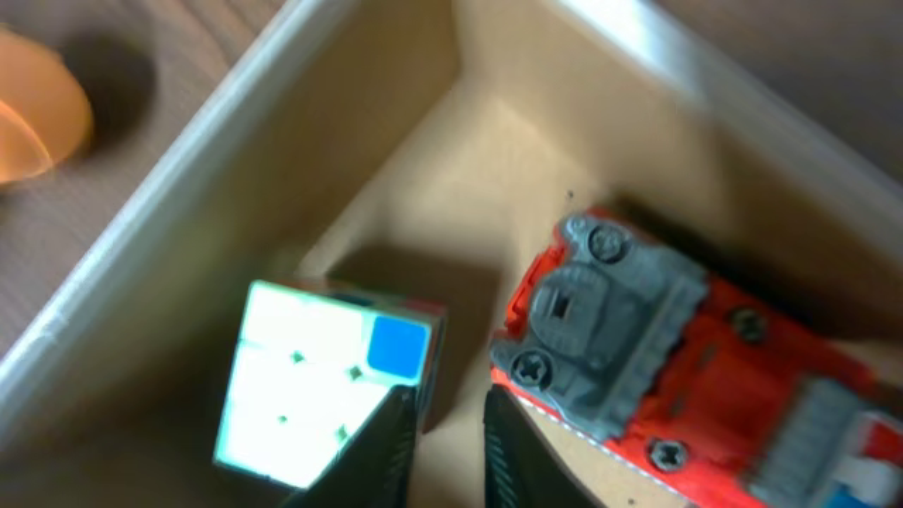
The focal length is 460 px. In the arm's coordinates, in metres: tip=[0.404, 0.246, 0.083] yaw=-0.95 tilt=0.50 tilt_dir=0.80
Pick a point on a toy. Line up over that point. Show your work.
Toy: pixel (682, 374)
Going straight down, the gripper lands at: (470, 351)
Error right in the image ≈ 0.057 m
Error up in the image ≈ 0.006 m (as if seen from straight overhead; perspective puts the point's pixel below the landing spot)
Image right, in the arm's axes = (cos(yaw), sin(yaw)) = (cos(-0.95), sin(-0.95)) = (0.582, -0.813)
Image up, in the arm's axes = (-sin(yaw), cos(yaw)) = (0.813, 0.582)
Move = error right × image right + error up × image up = 0.057 × (0.582, -0.813) + 0.006 × (0.813, 0.582) = (0.038, -0.043) m
Target = tip + move = (0.404, 0.246) + (0.038, -0.043) = (0.442, 0.203) m
Length of the move = √(0.038² + (-0.043)²) = 0.057 m
Lined up already (within 0.02 m)? 0.057 ≥ 0.02, so no
